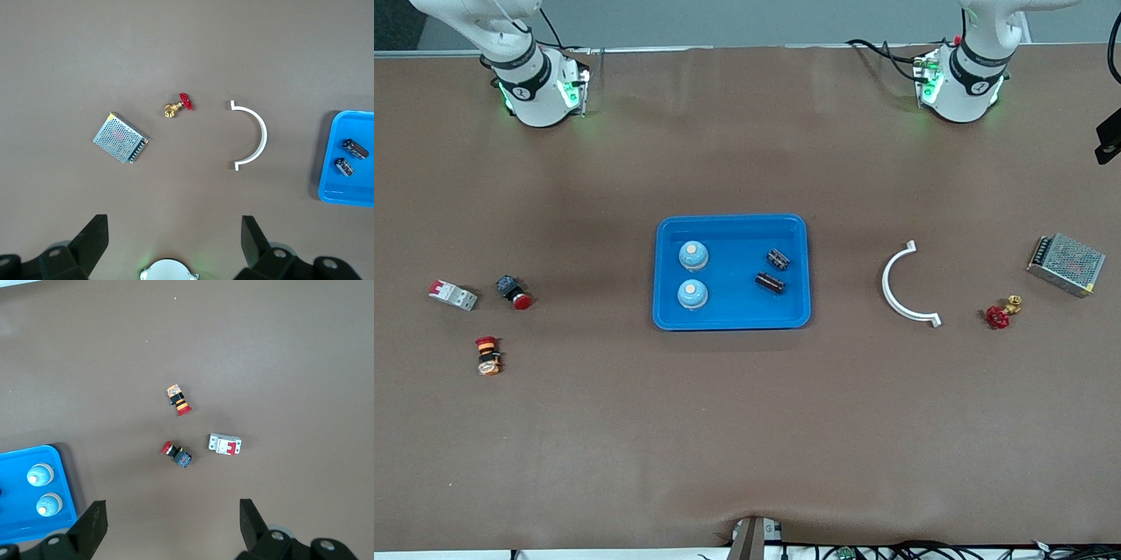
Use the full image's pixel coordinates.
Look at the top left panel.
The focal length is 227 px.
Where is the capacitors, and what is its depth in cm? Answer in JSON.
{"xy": [345, 167], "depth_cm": 61.6}
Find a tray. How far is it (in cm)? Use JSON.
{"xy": [345, 195], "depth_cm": 65.1}
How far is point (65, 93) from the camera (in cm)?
65.0
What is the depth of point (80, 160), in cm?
68.8
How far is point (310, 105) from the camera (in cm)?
61.8
